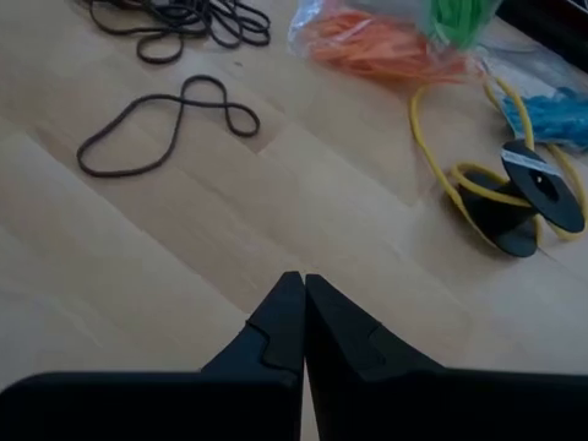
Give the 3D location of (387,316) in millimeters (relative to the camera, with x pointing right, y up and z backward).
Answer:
(50, -52, -219)

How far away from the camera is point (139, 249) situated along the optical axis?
0.193 metres

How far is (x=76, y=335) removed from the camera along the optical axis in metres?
0.164

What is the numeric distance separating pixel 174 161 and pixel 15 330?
116mm

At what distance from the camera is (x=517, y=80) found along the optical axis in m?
0.391

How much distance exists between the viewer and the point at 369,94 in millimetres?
317

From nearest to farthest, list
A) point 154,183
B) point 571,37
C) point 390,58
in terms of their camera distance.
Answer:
point 154,183 < point 390,58 < point 571,37

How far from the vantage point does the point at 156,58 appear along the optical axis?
26.1cm

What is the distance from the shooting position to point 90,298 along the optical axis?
0.173 m

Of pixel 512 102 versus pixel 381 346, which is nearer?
pixel 381 346

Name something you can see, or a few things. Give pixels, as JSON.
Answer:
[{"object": "yellow cable", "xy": [483, 189]}]

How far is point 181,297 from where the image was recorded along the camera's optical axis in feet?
0.615

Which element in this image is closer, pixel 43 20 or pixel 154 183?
pixel 154 183

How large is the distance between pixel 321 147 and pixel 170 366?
167 mm

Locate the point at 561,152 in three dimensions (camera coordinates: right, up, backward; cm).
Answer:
(23.1, 5.9, -36.2)

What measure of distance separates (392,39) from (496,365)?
0.766 feet

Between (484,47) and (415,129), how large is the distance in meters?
0.177

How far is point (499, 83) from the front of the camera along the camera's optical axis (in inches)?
12.56
